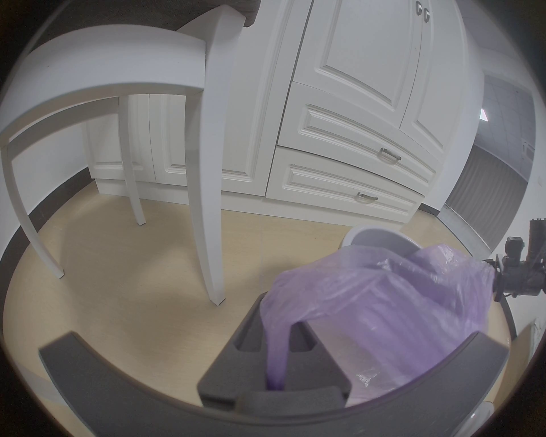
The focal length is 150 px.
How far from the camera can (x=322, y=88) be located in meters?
0.306

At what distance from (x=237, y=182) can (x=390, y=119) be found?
1.837ft

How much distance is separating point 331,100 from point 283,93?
13.2 cm

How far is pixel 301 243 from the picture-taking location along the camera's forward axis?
0.492 meters

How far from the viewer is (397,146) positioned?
39.4 centimetres

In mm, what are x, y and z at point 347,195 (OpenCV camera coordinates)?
(285, -92, 525)

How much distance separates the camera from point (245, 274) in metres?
0.356

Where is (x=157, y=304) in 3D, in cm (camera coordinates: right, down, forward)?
(-24.4, 18.3, 23.6)

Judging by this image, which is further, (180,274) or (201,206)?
(180,274)

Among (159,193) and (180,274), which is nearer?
(180,274)

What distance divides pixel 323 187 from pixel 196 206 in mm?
453

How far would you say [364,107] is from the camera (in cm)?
32.9

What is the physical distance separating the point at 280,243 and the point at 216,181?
0.367m

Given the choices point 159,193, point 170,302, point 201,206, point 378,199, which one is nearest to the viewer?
point 201,206

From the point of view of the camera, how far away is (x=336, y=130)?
375mm

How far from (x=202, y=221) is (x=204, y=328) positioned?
24.0cm

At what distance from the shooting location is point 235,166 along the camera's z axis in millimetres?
437

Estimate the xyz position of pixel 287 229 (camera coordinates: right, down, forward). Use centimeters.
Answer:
(5.2, 3.6, 53.3)

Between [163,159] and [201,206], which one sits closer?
[201,206]

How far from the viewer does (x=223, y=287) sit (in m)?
0.260

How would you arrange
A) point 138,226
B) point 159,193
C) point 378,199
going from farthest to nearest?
point 378,199 → point 159,193 → point 138,226

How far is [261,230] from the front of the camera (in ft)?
1.647

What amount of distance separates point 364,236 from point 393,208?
600 millimetres
